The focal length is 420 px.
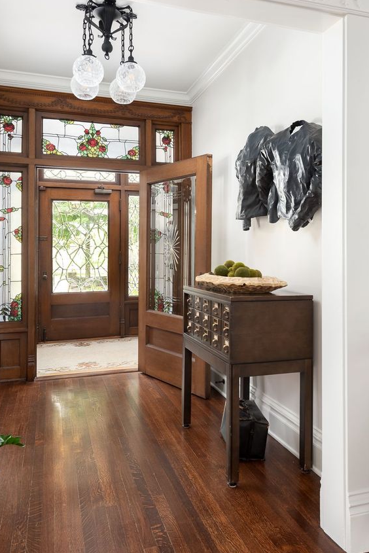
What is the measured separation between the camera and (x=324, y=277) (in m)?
1.94

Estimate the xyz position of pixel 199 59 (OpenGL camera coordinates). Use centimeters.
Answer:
(13, 188, -354)

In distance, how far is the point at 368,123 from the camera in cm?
179

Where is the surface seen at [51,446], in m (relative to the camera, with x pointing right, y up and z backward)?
(-0.84, -1.07, -2.73)

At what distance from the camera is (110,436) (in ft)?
9.42

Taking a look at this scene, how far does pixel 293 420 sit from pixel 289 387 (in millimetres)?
194

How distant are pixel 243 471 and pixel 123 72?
99.5 inches

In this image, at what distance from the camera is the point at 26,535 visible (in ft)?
6.30

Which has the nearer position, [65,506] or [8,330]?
[65,506]

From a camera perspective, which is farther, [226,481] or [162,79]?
[162,79]

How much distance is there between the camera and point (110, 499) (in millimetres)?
2196

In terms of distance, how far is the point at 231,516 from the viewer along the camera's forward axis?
2.10 meters

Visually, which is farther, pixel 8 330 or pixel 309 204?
pixel 8 330

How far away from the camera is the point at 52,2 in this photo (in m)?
2.64

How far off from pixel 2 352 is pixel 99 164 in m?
2.05

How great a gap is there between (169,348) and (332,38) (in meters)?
2.83

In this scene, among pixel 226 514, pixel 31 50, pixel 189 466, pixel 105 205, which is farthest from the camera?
pixel 105 205

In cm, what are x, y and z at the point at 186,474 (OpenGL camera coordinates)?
(1, -109, -244)

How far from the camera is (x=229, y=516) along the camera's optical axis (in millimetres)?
2090

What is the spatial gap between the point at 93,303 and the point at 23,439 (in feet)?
10.6

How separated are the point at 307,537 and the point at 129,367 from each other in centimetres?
282

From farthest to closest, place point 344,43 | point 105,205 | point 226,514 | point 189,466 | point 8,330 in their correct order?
1. point 105,205
2. point 8,330
3. point 189,466
4. point 226,514
5. point 344,43

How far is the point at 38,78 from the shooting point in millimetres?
3859
